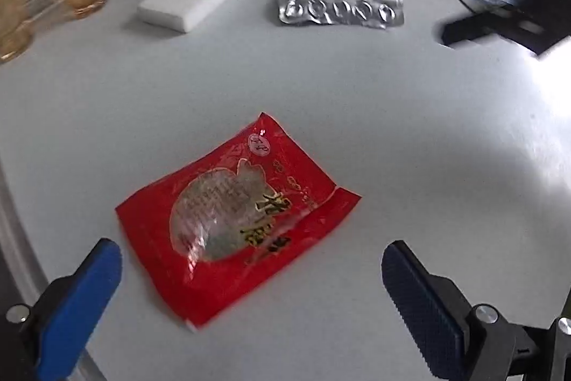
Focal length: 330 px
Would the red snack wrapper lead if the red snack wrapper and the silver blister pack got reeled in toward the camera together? Yes
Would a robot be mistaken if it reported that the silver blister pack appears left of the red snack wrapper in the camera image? Yes
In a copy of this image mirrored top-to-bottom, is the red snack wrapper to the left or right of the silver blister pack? Left
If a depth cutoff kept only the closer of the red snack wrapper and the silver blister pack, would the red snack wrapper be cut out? No
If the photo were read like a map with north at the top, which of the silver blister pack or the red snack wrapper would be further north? The silver blister pack
